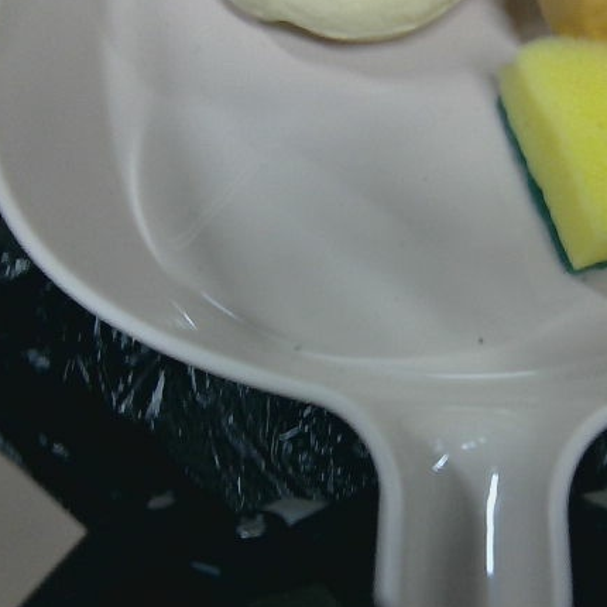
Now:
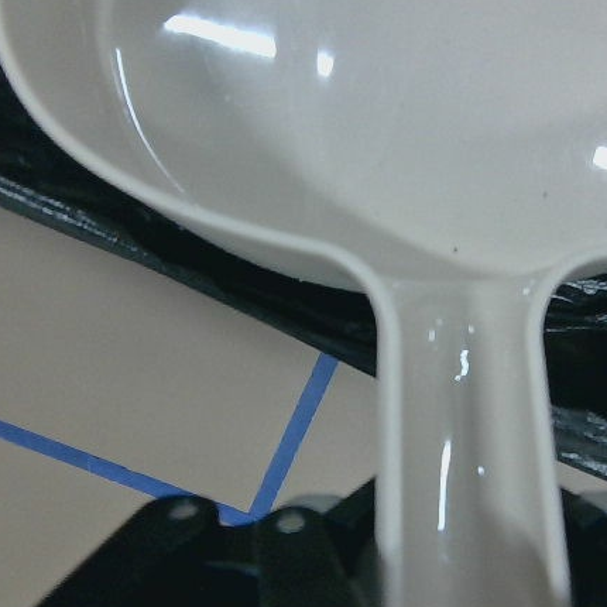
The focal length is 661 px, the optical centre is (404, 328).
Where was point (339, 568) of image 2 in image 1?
on the gripper
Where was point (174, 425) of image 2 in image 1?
out of view
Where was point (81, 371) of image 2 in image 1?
out of view
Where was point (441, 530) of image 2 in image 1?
out of view
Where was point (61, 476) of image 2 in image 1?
out of view
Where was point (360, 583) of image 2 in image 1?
on the gripper
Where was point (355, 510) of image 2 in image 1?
on the gripper
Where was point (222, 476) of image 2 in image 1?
out of view
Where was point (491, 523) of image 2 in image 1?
out of view
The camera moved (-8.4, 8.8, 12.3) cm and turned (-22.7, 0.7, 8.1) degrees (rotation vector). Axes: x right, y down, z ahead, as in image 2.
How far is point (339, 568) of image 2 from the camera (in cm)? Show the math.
Same point in image 1: it moves with the camera, so can't triangulate
Depth: about 9.6 cm
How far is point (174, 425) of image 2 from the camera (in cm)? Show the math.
Same point in image 1: out of view, so can't triangulate
Depth: about 30.3 cm
